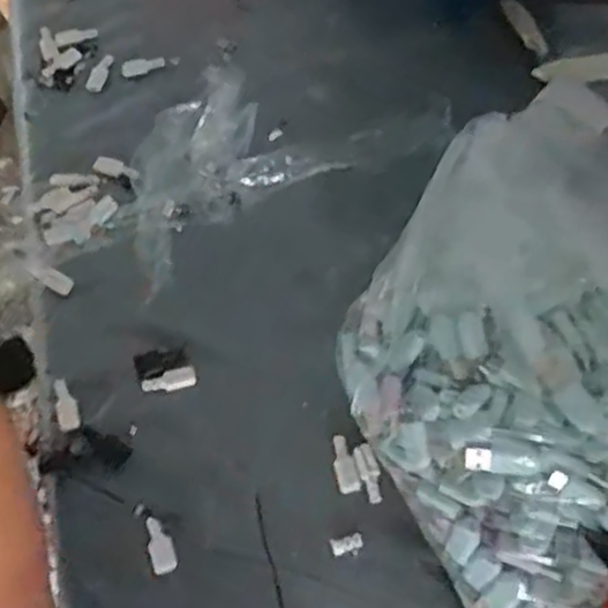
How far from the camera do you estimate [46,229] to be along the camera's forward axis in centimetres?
57.0

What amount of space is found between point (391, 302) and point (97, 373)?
197mm

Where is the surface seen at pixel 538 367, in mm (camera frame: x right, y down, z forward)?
(117, 32, 399)

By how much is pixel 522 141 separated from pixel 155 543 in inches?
11.85

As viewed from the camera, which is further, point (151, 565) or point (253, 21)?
point (253, 21)

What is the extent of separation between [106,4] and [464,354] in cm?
44.0

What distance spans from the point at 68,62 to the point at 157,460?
0.333 meters

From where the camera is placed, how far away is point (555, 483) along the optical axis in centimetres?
38.6

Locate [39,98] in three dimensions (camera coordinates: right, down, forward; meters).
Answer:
(-0.201, -0.157, 0.630)

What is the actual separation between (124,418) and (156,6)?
0.352 metres

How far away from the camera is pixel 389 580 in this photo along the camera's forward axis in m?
0.445

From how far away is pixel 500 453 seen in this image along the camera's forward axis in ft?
1.263

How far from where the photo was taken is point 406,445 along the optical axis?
0.411 metres

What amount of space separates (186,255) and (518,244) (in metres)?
0.229

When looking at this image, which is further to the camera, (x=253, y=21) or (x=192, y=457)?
(x=253, y=21)

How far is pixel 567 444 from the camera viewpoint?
15.10 inches

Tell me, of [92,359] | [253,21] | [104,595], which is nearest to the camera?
[104,595]

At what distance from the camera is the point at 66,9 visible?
66.6cm

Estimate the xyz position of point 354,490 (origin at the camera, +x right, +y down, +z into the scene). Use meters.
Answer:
(0.029, 0.107, 0.468)

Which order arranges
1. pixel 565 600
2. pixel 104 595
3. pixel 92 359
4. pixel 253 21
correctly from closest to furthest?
pixel 565 600 < pixel 104 595 < pixel 92 359 < pixel 253 21

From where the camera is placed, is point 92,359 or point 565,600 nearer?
point 565,600

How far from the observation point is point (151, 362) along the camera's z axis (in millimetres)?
517

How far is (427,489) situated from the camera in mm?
414
